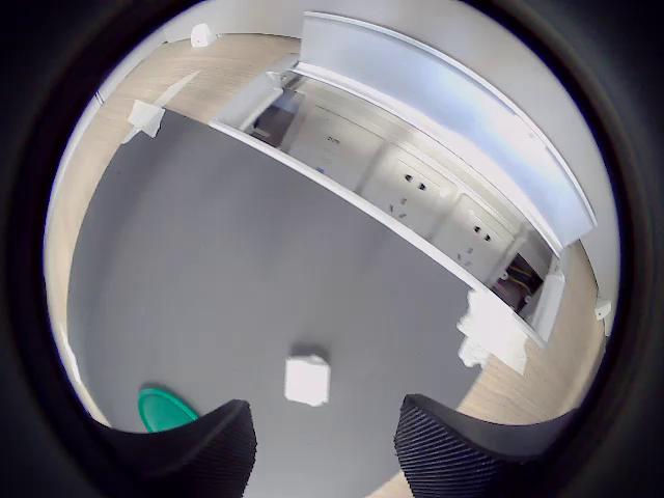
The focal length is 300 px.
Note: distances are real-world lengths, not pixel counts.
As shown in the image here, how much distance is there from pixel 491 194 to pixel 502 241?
5.4 cm

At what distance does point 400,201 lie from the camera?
28.1 centimetres

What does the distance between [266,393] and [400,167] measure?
238 mm

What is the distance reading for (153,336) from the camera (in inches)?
6.35

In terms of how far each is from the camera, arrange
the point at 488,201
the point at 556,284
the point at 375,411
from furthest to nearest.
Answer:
the point at 488,201 → the point at 556,284 → the point at 375,411

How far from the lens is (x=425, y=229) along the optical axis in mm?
281

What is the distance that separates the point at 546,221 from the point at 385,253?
0.173 meters

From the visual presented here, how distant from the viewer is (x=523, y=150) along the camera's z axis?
0.160m

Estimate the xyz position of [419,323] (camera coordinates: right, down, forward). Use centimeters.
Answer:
(5.2, 4.1, 17.2)

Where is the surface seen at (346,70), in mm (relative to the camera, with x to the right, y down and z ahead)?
(9, -160, 196)

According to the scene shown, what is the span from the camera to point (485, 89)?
0.450 ft

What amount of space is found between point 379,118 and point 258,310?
0.226 meters

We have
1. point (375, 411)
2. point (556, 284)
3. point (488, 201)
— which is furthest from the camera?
point (488, 201)

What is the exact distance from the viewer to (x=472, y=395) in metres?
0.165

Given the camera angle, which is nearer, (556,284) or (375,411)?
(375,411)

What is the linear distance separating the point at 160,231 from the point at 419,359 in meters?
0.198

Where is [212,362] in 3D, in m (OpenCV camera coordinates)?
(-0.079, 0.068, 0.162)

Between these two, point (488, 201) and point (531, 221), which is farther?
point (488, 201)

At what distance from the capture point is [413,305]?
0.571 feet

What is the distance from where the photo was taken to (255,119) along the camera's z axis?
20.4 centimetres

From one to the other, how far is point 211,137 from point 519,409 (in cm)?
35.6

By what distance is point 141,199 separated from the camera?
0.177 metres

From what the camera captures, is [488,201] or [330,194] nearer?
[330,194]
